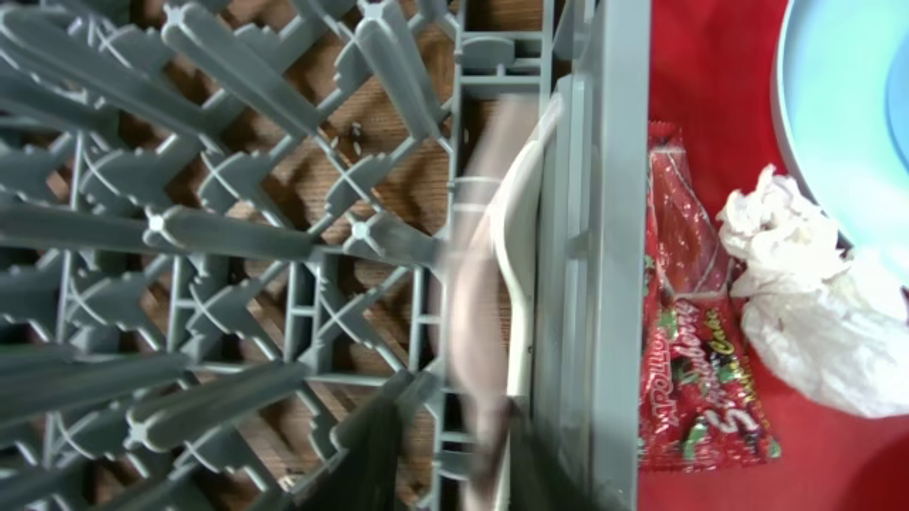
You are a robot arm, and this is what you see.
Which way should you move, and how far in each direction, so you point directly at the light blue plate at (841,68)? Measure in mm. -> right: 151 millimetres, then up: 60 millimetres
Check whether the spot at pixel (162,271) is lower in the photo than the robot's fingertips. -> no
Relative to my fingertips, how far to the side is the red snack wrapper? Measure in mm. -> right: 94 millimetres
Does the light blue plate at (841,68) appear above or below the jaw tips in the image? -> above
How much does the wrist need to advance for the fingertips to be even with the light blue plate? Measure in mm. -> 122 millimetres
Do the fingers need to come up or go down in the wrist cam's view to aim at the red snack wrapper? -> down
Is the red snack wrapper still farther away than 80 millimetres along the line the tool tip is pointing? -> no
